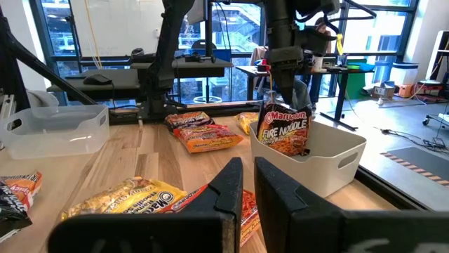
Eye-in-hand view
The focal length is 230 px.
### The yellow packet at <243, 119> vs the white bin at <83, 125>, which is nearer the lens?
white bin

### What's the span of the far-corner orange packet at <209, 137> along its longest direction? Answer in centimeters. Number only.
13.1

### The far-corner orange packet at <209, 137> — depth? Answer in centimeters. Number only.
52.9

